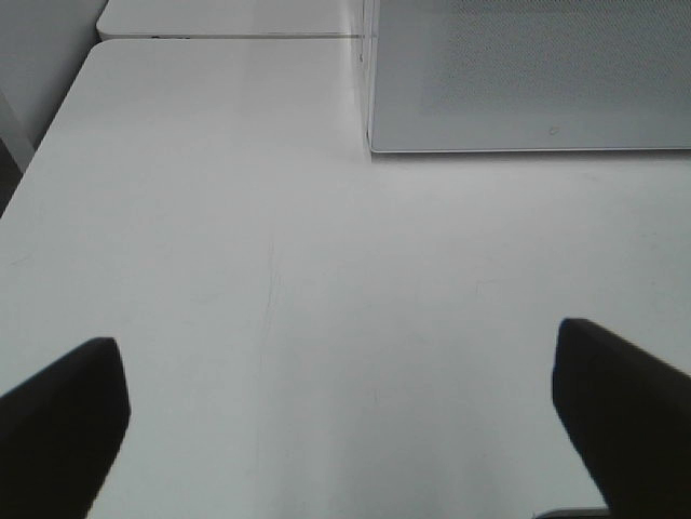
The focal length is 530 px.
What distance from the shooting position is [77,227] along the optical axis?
49.4 cm

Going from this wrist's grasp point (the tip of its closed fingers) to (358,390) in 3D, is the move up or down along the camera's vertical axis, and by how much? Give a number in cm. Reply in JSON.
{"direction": "down", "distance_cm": 8.1}

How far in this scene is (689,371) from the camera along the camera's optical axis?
0.398m

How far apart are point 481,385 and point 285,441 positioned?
0.479 feet

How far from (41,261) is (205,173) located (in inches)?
6.55

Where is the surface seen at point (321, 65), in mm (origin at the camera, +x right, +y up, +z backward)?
(-28, 212, -666)

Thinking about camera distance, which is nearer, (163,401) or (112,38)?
(163,401)

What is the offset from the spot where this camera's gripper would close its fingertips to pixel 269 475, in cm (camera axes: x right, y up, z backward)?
(-4.9, -12.5, -23.1)

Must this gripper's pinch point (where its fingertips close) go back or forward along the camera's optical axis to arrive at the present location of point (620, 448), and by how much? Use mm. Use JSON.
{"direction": "back", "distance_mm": 22}

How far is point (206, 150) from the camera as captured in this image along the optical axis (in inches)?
22.20

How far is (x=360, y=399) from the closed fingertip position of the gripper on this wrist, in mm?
279

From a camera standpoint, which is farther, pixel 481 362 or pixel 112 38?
pixel 112 38

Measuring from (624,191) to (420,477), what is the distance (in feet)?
1.119

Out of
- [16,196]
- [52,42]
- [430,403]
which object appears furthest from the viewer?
[52,42]

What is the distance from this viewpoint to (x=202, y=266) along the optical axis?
1.524 ft

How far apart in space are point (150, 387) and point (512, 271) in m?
0.304

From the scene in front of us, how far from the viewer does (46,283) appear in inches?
17.85

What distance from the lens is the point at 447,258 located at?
46.8 centimetres

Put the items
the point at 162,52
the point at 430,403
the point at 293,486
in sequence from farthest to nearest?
the point at 162,52 > the point at 430,403 > the point at 293,486

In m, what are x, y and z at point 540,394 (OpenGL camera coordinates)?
(0.142, -0.114, -0.388)

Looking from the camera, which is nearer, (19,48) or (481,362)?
(481,362)

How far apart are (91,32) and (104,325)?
1.532 ft

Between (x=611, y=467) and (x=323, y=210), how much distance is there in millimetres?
416

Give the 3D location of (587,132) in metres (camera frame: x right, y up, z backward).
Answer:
(0.240, 0.102, -0.528)

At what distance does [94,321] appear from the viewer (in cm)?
42.9

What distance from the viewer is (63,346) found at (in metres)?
0.414

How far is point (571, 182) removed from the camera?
0.527 meters
